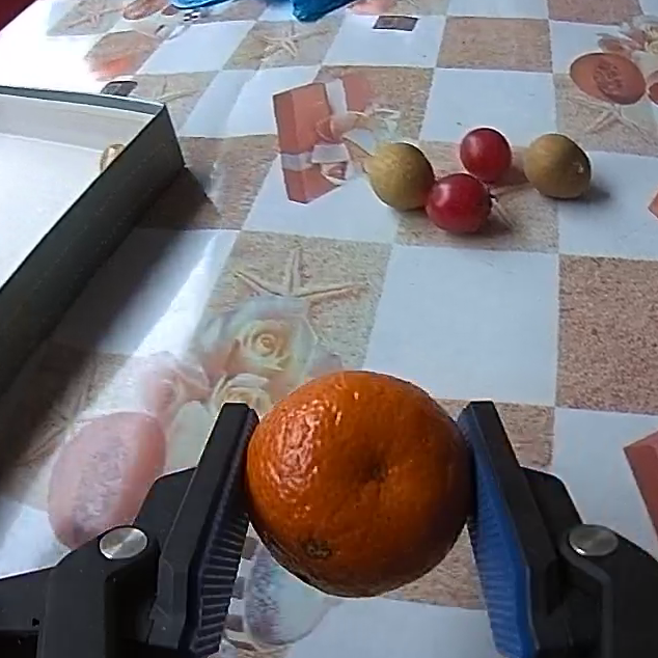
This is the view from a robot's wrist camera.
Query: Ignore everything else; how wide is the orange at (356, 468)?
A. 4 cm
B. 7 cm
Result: A
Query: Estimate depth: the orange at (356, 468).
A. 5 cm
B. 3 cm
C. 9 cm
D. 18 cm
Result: C
